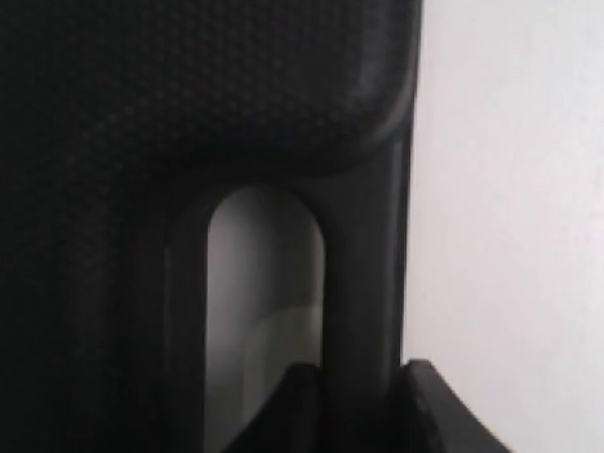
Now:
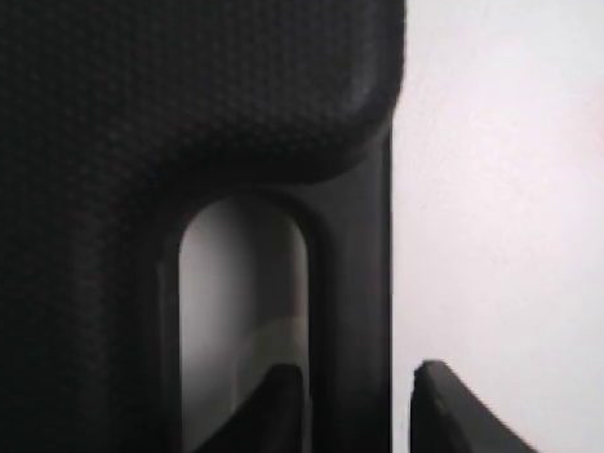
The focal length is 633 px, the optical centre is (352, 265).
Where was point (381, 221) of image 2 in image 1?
moved
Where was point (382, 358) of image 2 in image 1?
moved
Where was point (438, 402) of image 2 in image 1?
on the gripper
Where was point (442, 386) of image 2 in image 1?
on the gripper
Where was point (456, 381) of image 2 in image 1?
on the gripper
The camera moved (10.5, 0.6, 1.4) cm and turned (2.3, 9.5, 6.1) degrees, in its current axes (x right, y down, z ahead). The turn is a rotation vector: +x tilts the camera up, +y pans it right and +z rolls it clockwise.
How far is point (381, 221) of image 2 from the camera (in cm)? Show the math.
Same point in image 1: it moved, so can't triangulate
Depth ≈ 10.4 cm
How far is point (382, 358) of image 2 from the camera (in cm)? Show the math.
Same point in image 1: it moved, so can't triangulate
Depth ≈ 10.5 cm
